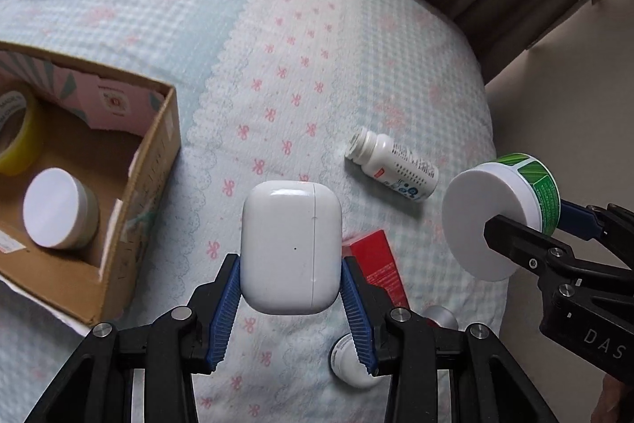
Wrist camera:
Input: which one is more distant the white earbud case located at 291,246 or the red carton located at 377,268
Output: red carton
Input: Can you estimate how wide the white earbud case located at 291,246 actually is? Measure in cm. Digits only.
Output: 4.1
Input: Camera distance of the white-lidded jar located at 58,210? Measure in cm. Digits only.
Output: 16.7
